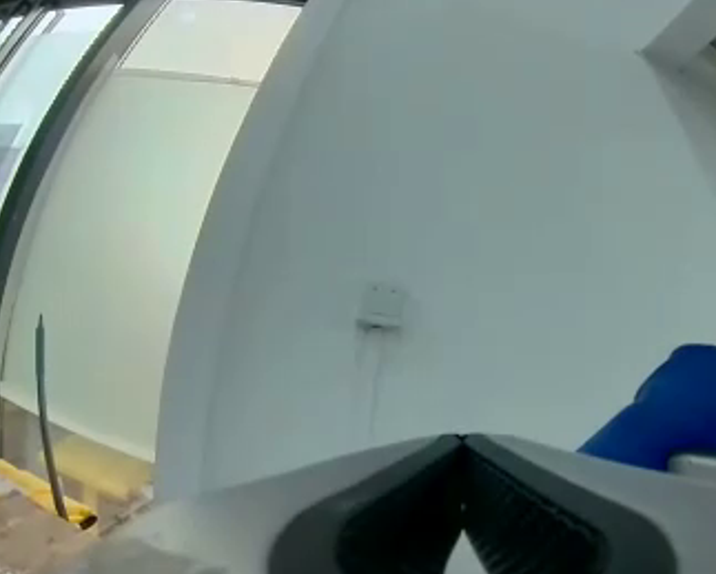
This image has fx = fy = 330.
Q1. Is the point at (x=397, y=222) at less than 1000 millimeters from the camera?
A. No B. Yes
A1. B

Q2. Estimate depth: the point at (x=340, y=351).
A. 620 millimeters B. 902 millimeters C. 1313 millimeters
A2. A

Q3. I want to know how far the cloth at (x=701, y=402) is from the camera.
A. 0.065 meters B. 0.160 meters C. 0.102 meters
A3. C

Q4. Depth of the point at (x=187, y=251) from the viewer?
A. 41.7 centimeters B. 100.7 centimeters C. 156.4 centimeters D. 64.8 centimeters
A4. B

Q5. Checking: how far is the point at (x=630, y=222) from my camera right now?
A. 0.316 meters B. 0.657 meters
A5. B

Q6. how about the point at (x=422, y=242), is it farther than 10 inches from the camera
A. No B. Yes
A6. B

